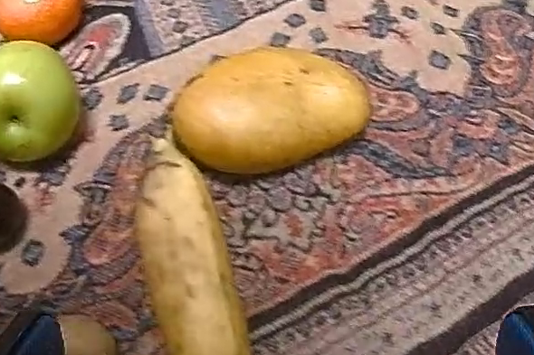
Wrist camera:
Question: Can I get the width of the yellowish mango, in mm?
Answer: 48

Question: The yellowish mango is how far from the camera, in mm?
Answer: 200

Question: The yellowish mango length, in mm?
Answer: 76

